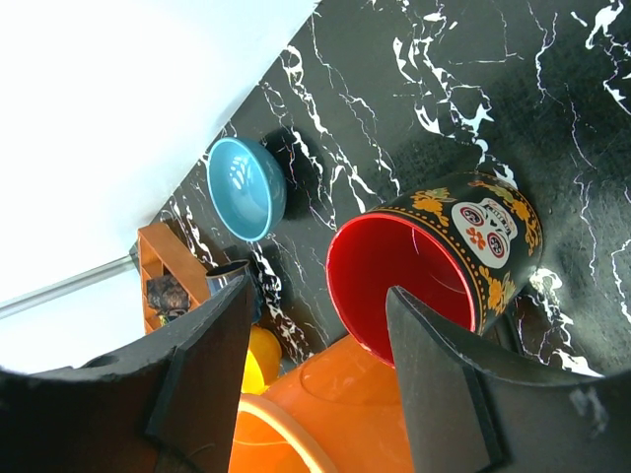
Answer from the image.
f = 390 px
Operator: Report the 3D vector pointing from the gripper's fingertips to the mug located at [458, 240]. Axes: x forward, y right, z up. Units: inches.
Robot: (1.9, 2.9, 0.8)
